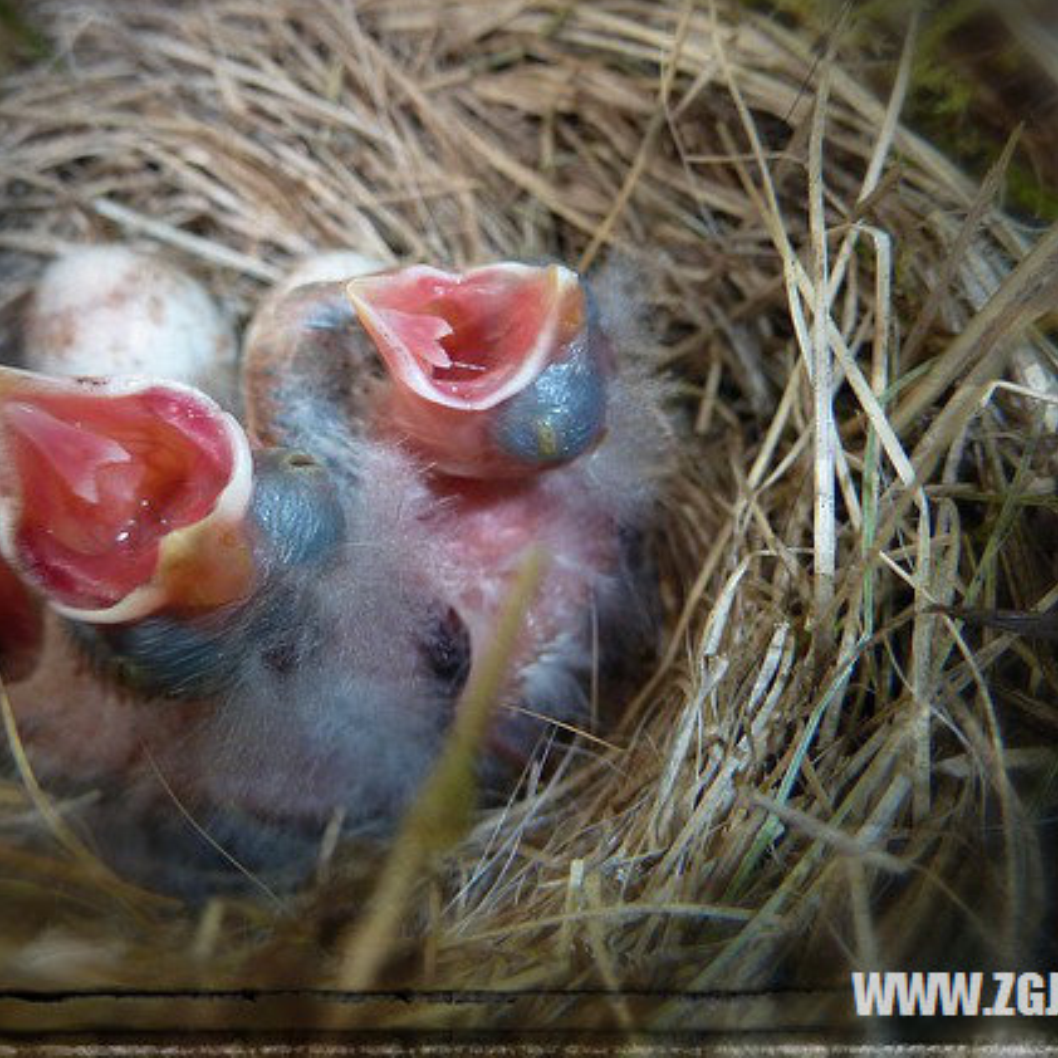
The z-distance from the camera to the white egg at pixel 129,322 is 102mm.
